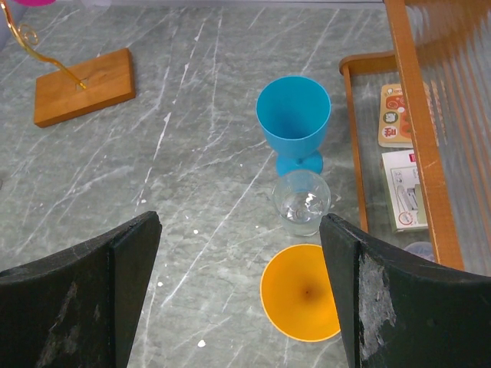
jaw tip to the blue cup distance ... 26.6 centimeters
